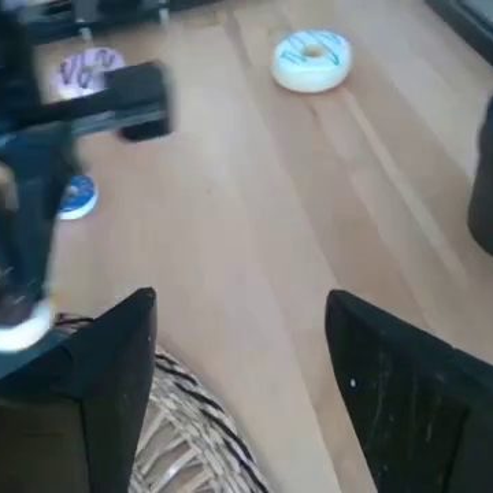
the white donut at column 314, row 54 span across (cm) = 8.0
